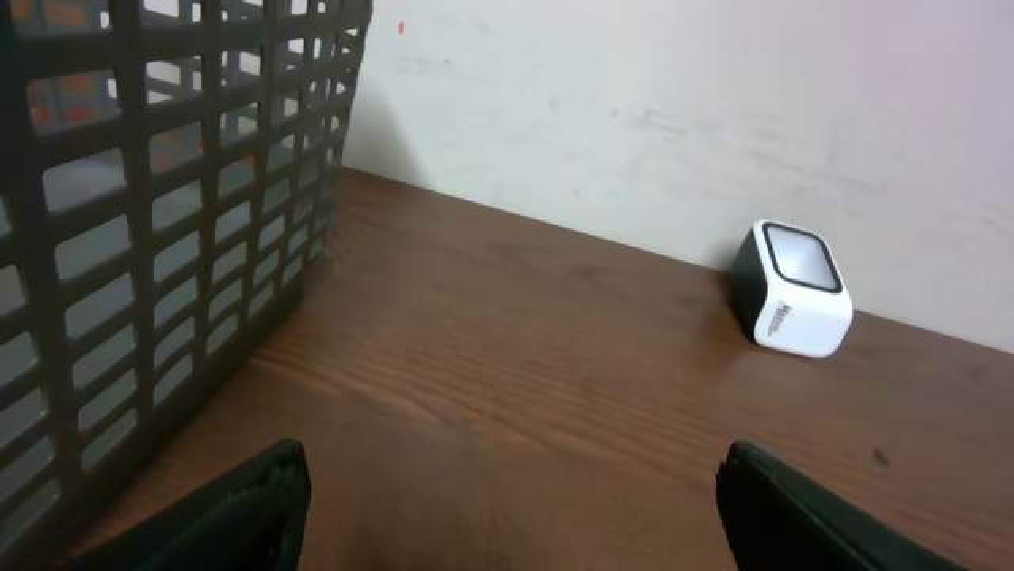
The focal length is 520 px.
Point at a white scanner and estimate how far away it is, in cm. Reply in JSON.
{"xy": [792, 289], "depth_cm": 47.6}
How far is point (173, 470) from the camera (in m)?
0.255
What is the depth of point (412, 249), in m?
0.492
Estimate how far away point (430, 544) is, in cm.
25.5
